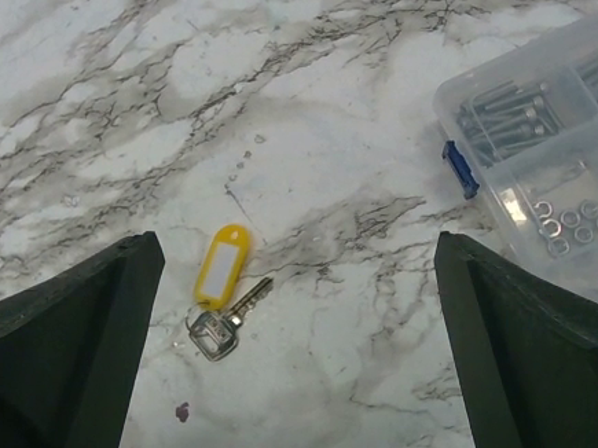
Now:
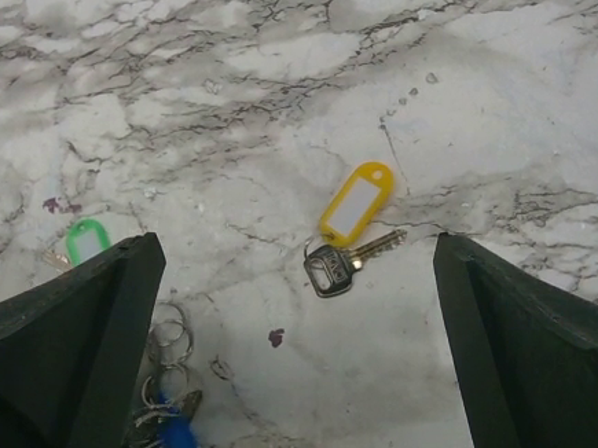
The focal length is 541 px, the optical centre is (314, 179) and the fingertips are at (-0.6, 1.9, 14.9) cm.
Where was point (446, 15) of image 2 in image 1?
[258, 83]
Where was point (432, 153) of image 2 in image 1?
[276, 202]
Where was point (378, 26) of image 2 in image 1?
[204, 107]
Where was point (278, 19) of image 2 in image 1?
[116, 125]
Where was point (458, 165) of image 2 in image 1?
[301, 206]
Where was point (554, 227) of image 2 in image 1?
[394, 234]
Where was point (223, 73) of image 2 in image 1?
[78, 186]
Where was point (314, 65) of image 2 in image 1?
[156, 156]
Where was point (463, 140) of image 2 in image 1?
[300, 183]
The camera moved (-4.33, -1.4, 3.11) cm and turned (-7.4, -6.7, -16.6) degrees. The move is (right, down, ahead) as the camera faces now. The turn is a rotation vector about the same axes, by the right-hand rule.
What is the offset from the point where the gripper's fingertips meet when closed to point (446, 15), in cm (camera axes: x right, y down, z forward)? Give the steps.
Same point in image 1: (258, 83)
Lens distortion: small
With the camera's turn undone = (258, 83) rotated by (7.4, 6.7, 16.6) degrees = (361, 7)
Shift in x = 361 - 446 = -85 px
Pixels from centre = 361 - 314 = 47 px
Depth = (focal length * move right - pixels from centre * move ahead) / shift = (541 * (-4.33) - 47 * 3.11) / (-85) = (-2342.53 - 146.17) / (-85) = -2488.7 / (-85) = 29.3 cm
Right of the camera = (x - centre x) * depth / focal length = (446 - 314) * 29.3 / 541 = 7.1 cm
Down from the camera = (y - centre y) * depth / focal length = (15 - 179) * 29.3 / 541 = -8.9 cm
From the fingertips = (right, down, depth) - fingertips = (7.1, -8.9, 29.3) - (-0.6, 1.9, 14.9) = (7.7, -10.8, 14.4) cm
Between the fingers? no
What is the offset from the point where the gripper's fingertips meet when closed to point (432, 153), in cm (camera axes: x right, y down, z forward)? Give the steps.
Same point in image 1: (276, 202)
Lens distortion: small
With the camera's turn undone = (276, 202) rotated by (7.4, 6.7, 16.6) degrees = (344, 130)
Shift in x = 344 - 432 = -88 px
Pixels from centre = 344 - 314 = 30 px
Depth = (focal length * move right - pixels from centre * move ahead) / shift = (541 * (-4.33) - 30 * 3.11) / (-88) = (-2342.53 - 93.3) / (-88) = -2435.83 / (-88) = 27.7 cm
Right of the camera = (x - centre x) * depth / focal length = (432 - 314) * 27.7 / 541 = 6.0 cm
Down from the camera = (y - centre y) * depth / focal length = (153 - 179) * 27.7 / 541 = -1.3 cm
From the fingertips = (right, down, depth) - fingertips = (6.0, -1.3, 27.7) - (-0.6, 1.9, 14.9) = (6.6, -3.2, 12.8) cm
Between the fingers? no
